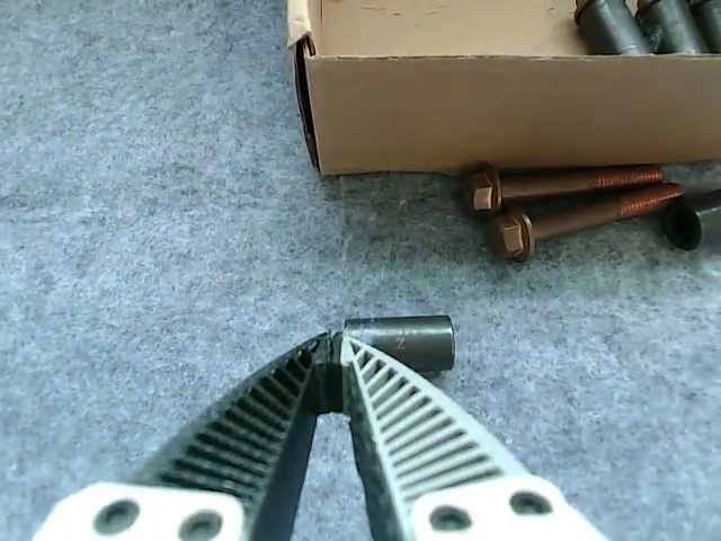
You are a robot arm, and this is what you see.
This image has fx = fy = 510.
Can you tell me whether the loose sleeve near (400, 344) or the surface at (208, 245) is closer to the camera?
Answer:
the loose sleeve near (400, 344)
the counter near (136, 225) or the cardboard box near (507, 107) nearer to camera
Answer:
the cardboard box
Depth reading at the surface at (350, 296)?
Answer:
17.7 cm
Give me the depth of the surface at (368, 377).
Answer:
11.3 cm
